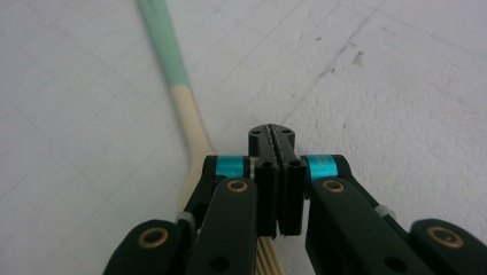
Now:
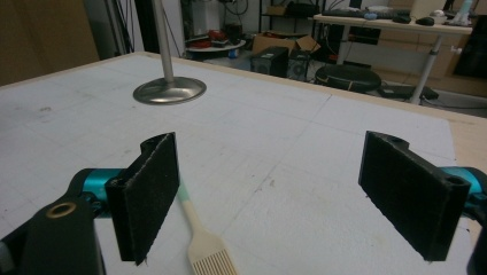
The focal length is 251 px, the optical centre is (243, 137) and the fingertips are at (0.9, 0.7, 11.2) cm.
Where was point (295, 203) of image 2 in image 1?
[407, 110]
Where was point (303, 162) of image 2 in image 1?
[430, 14]
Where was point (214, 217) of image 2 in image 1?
[233, 127]
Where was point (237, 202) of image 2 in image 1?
[282, 96]
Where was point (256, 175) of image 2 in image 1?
[326, 39]
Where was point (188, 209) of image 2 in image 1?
[183, 105]
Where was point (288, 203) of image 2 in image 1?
[392, 109]
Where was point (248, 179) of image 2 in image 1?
[308, 45]
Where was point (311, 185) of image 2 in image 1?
[444, 68]
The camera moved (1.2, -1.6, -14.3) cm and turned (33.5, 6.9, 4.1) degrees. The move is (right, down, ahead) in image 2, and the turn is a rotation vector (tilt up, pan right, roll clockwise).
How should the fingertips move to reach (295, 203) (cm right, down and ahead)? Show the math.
In image 1: (407, 110)
Lens distortion: small
Without the rotation = (407, 110) rotated by (-33.5, -6.9, -4.1) degrees = (383, 251)
Disparity in x = 383 - 295 = 88 px
Pixels from centre = 383 - 243 = 140 px
Depth = (focal length * move right - pixels from centre * move ahead) / disparity = (251 * 1.2 - 140 * (-14.3)) / 88 = (301.2 - (-2002)) / 88 = 2303.2 / 88 = 26.2 cm
Right of the camera ≈ 5.5 cm
Down from the camera ≈ 7.0 cm
From the fingertips = (right, down, depth) - fingertips = (5.5, 7.0, 26.2) - (0.9, 0.7, 11.2) = (4.6, 6.3, 15.0) cm
Would closing now pinch that exact spot? no
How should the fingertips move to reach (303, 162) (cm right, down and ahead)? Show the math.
In image 1: (430, 14)
Lens distortion: small
Without the rotation = (430, 14) rotated by (-33.5, -6.9, -4.1) degrees = (368, 163)
Disparity in x = 368 - 303 = 65 px
Pixels from centre = 368 - 243 = 125 px
Depth = (focal length * move right - pixels from centre * move ahead) / disparity = (251 * 1.2 - 125 * (-14.3)) / 65 = (301.2 - (-1787.5)) / 65 = 2088.7 / 65 = 32.1 cm
Right of the camera = (x - centre x) * depth / focal length = (303 - 243) * 32.1 / 251 = 7.7 cm
Down from the camera = (y - centre y) * depth / focal length = (162 - 137) * 32.1 / 251 = 3.2 cm
From the fingertips = (right, down, depth) - fingertips = (7.7, 3.2, 32.1) - (0.9, 0.7, 11.2) = (6.8, 2.5, 20.9) cm
Would closing now pinch that exact spot? no
